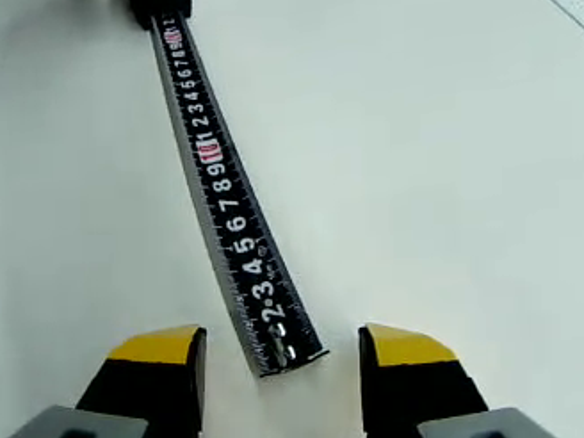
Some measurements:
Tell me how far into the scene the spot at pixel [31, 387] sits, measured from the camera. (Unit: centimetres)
Approximately 13.0cm.
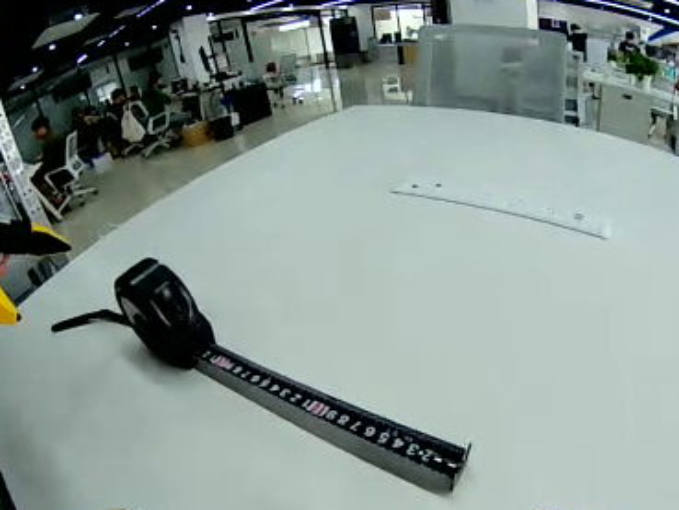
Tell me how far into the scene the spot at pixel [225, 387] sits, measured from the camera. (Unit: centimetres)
Approximately 28.4cm.
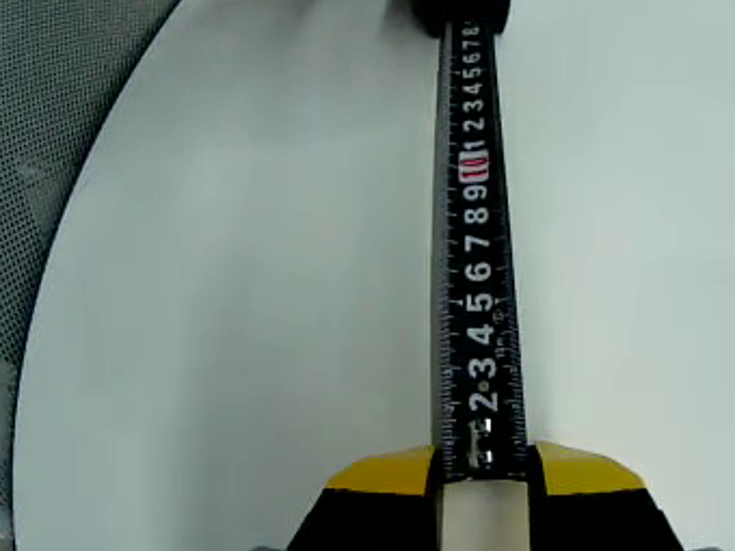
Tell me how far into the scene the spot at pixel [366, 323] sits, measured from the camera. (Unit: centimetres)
Approximately 15.4cm.
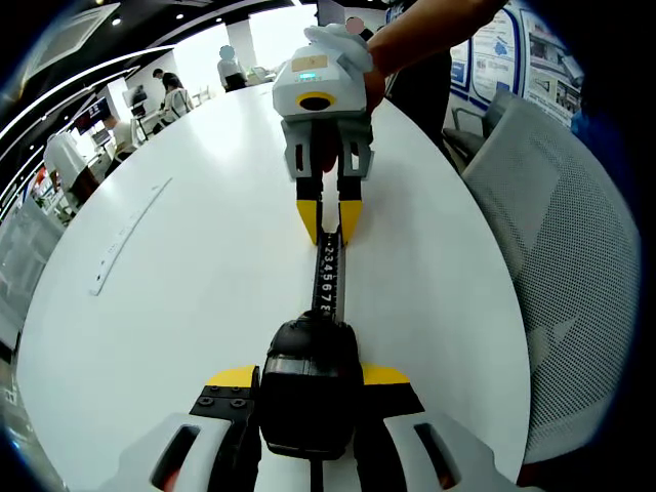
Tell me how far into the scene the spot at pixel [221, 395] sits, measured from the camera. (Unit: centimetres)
Approximately 7.4cm.
